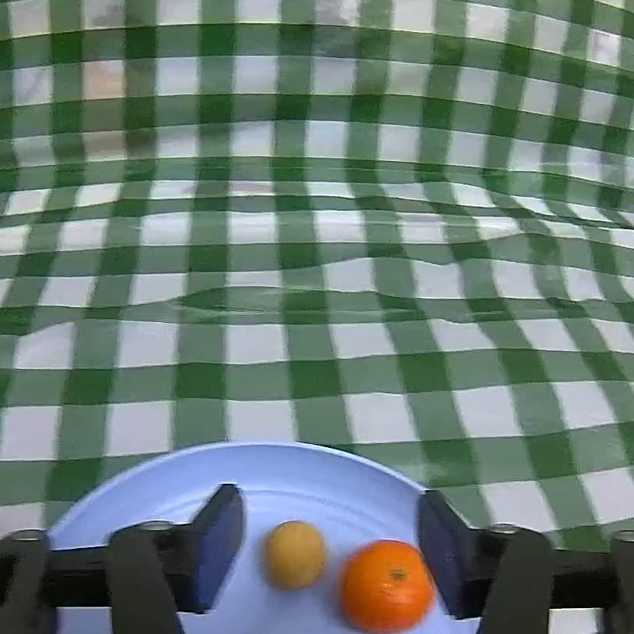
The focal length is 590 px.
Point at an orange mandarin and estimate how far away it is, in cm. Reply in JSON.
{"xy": [385, 585], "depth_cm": 20.1}
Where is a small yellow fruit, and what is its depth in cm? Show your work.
Pixel: (295, 555)
Edge pixels: (262, 555), (327, 555)
Span in pixels = 327 - 262 = 65 px
Real span ≈ 2.5 cm
Distance from the camera = focal length · real span / span in pixels = 590 · 2.5 / 65 = 22.7 cm
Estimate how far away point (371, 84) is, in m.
0.427
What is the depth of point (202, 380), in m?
0.297
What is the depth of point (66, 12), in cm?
35.0
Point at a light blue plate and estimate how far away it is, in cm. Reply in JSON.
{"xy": [305, 463], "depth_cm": 24.7}
